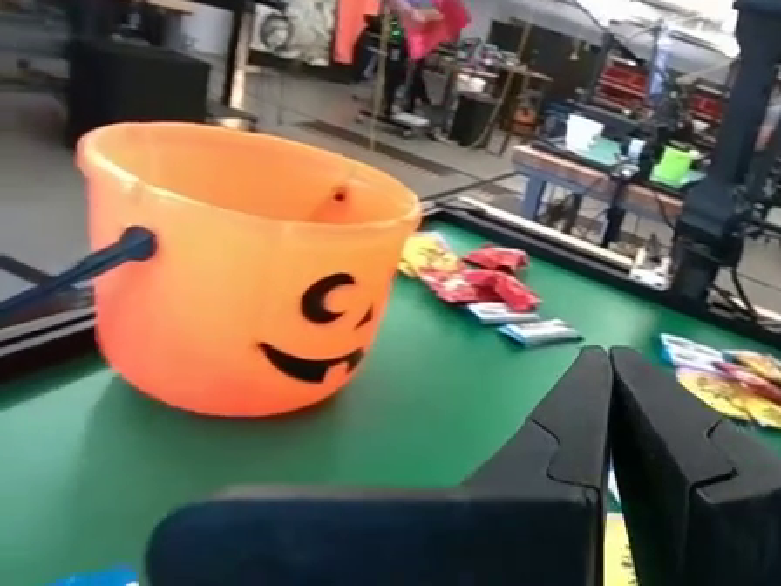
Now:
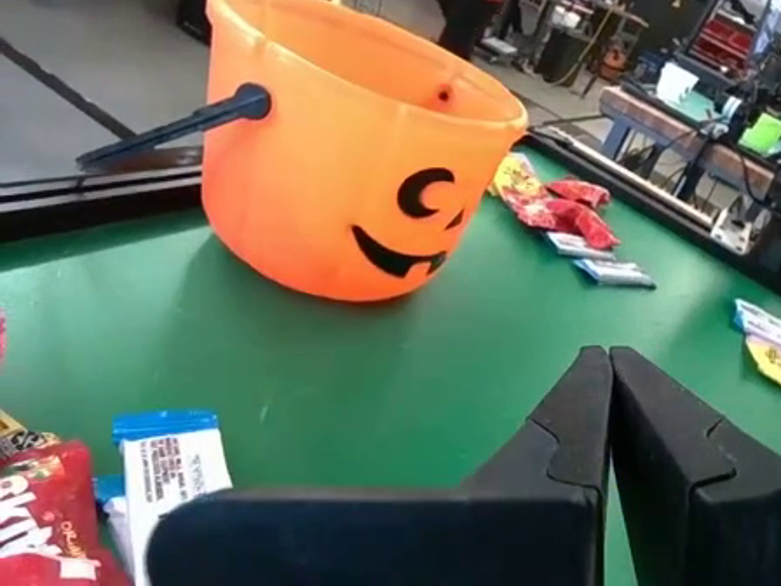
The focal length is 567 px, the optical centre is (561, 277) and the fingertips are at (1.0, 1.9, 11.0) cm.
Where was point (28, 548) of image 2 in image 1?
out of view
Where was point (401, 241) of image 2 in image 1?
[313, 348]
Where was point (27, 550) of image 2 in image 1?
out of view
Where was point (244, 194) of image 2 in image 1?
[143, 332]
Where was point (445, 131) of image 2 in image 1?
[335, 240]
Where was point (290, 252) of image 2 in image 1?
[200, 379]
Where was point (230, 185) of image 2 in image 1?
[127, 326]
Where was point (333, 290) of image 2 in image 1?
[253, 407]
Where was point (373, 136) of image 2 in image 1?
[262, 259]
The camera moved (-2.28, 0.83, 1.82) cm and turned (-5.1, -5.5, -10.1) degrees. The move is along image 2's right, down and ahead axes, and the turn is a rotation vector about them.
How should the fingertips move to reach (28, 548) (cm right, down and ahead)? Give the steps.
In image 1: out of view, so can't triangulate
Depth: about 16.2 cm
Right of the camera: about -15.4 cm
Down from the camera: about 7.8 cm
From the fingertips = (right, down, depth) - fingertips = (-15.4, 7.8, 16.2) - (1.0, 1.9, 11.0) = (-16.4, 5.9, 5.2) cm
Would the fingertips close on that exact spot? no
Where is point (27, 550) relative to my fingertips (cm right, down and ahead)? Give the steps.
In image 1: out of view, so can't triangulate
Depth: about 16.1 cm
Right of the camera = (x - centre x) * depth / focal length = (27 - 561) * 16.1 / 567 = -15.2 cm
Down from the camera = (y - centre y) * depth / focal length = (550 - 277) * 16.1 / 567 = 7.8 cm
From the fingertips = (right, down, depth) - fingertips = (-15.2, 7.8, 16.1) - (1.0, 1.9, 11.0) = (-16.2, 5.9, 5.1) cm
Would the fingertips close on that exact spot? no
